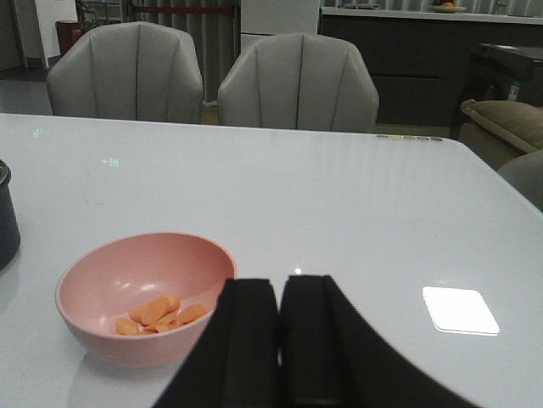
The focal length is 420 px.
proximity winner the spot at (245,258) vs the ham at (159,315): ham at (159,315)
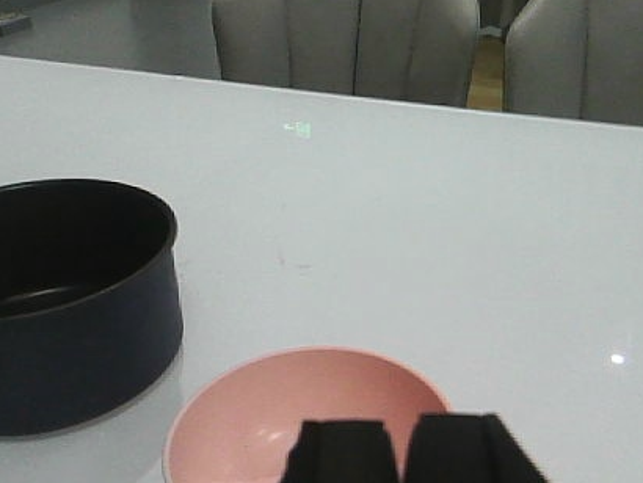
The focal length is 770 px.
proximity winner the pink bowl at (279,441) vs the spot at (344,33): pink bowl at (279,441)
